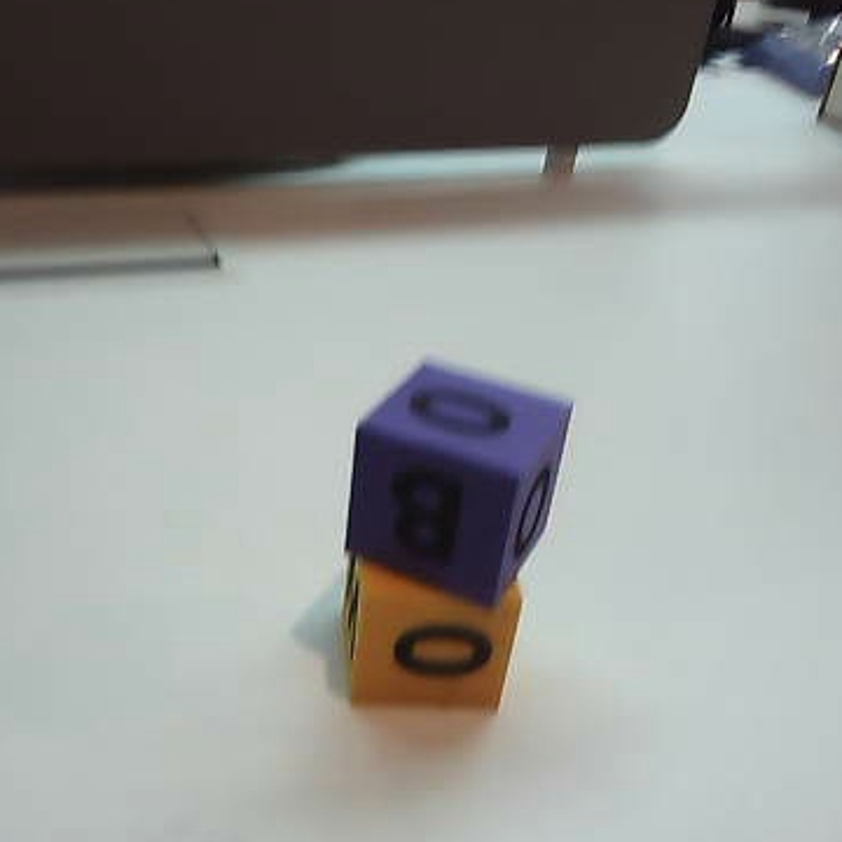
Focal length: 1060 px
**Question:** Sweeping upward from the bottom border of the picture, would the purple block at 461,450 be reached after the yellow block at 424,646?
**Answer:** Yes

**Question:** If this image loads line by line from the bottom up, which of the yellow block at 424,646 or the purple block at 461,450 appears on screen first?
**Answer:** The yellow block

